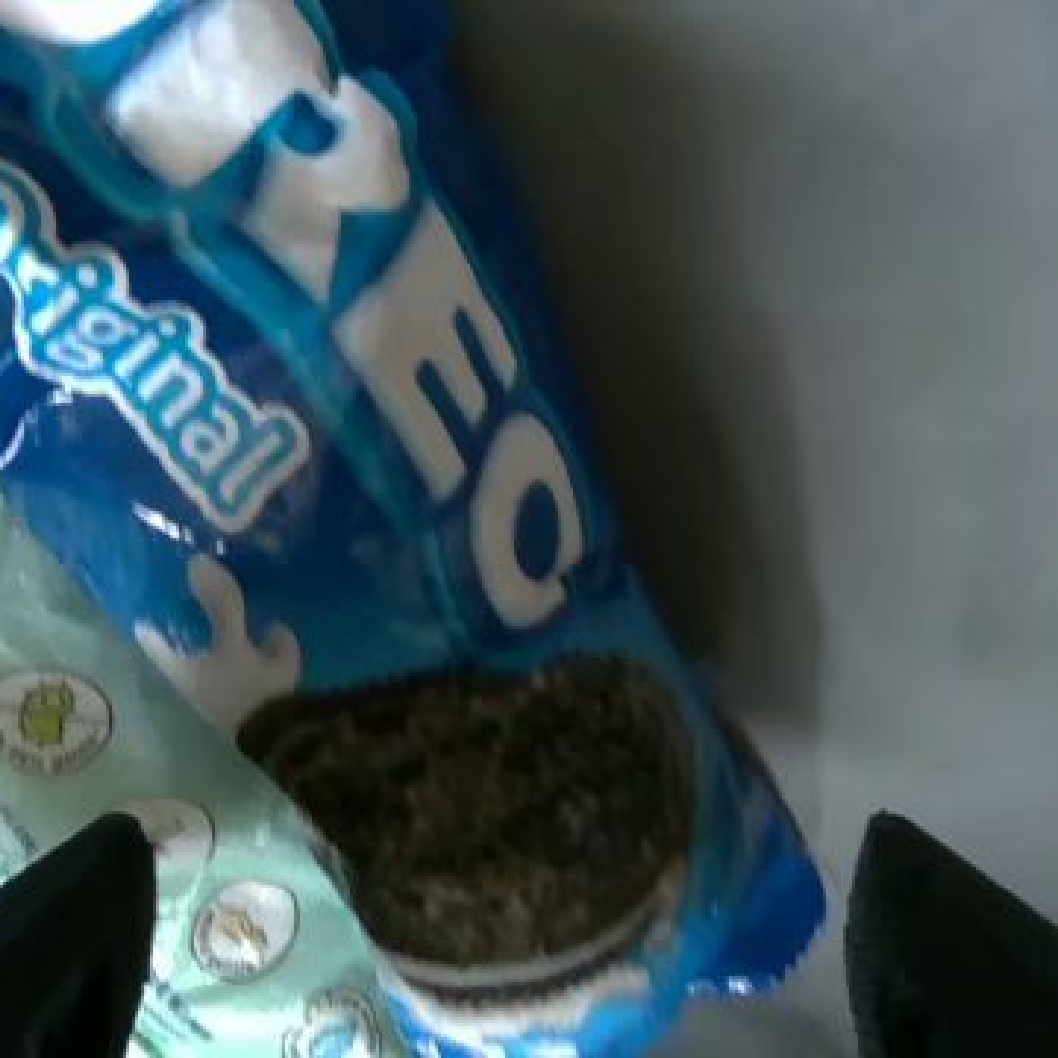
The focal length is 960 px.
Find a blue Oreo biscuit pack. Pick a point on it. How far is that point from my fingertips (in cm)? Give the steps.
Where the fingertips would meet: at (479, 871), depth: about 9.5 cm
Blue Oreo biscuit pack: at (192, 189), depth: about 8.2 cm
Ahead = object depth - fingertip depth = 8.2 - 9.5 = -1.3 cm
Right of the fingertips: about -2.5 cm
Down from the fingertips: about -6.3 cm
Distance = sqrt(ahead^2 + right^2 + down^2) = sqrt((-1.3)^2 + (-2.5)^2 + (-6.3)^2) = 6.9 cm
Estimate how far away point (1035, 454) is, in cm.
11.4
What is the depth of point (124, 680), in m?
0.105
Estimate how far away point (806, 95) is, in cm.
10.1
